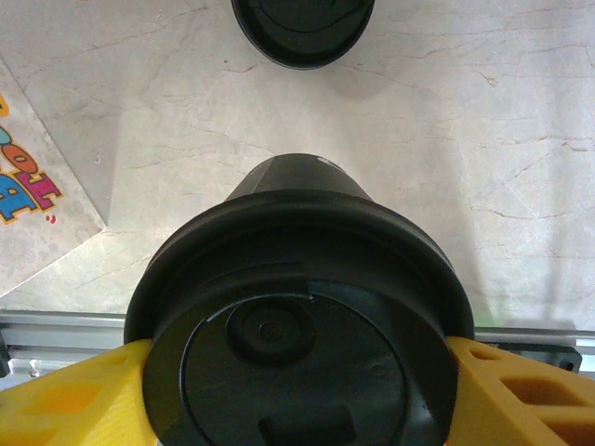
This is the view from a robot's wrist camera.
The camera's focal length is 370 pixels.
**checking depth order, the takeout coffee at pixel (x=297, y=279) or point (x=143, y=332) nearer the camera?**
takeout coffee at pixel (x=297, y=279)

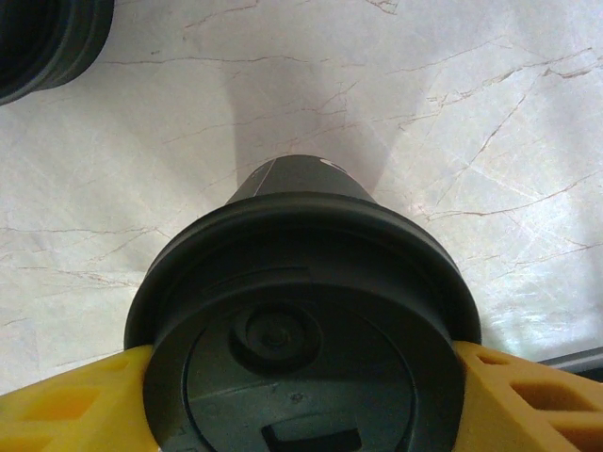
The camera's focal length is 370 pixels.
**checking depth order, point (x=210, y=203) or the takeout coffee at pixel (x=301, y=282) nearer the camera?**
takeout coffee at pixel (x=301, y=282)

